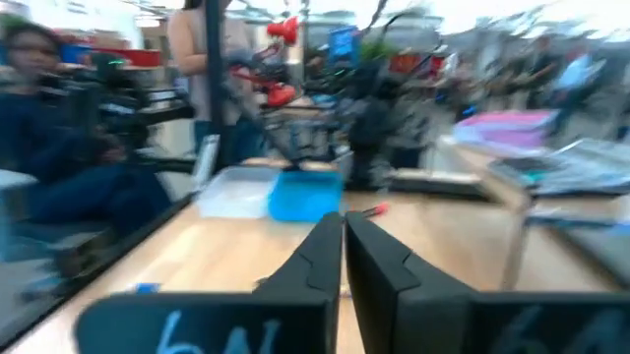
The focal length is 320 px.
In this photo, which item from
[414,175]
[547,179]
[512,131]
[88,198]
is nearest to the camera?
[547,179]

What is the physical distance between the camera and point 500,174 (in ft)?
1.394

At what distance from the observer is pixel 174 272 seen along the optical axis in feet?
1.432

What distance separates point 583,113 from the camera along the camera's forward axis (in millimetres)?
2365

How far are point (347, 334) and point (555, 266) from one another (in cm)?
37.8

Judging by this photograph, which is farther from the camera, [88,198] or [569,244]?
[88,198]

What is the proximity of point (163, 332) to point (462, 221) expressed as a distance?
68.5cm

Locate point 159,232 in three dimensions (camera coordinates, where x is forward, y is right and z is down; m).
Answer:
(0.540, -0.262, 0.094)

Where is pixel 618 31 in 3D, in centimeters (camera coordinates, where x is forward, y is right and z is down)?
(254.4, 247.0, -118.1)

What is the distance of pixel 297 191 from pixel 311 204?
3.08 inches

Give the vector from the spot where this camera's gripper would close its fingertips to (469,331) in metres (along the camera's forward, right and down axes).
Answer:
(-0.072, 0.008, 0.000)

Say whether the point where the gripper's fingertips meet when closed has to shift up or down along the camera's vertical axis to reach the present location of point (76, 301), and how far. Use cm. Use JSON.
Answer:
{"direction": "down", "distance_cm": 13.0}

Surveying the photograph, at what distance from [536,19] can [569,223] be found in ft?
10.797

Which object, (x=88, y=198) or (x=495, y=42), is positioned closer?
(x=88, y=198)

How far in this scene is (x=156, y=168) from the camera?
851 mm

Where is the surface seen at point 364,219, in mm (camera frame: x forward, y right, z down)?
(99, 16, 13)

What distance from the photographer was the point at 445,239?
567 mm

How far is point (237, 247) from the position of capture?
507 millimetres

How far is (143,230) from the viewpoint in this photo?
53.3 cm

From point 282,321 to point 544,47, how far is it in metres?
3.640

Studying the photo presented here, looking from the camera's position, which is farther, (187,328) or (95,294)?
(95,294)

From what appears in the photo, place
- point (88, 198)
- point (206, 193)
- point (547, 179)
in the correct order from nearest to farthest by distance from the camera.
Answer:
point (547, 179)
point (206, 193)
point (88, 198)

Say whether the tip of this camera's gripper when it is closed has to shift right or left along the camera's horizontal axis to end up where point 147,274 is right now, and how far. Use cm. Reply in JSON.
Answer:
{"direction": "left", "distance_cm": 23.7}

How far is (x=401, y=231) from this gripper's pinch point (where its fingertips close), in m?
0.508

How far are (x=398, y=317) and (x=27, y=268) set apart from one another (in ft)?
1.734

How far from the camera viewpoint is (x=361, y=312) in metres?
0.088

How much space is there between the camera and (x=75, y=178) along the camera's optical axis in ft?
3.696
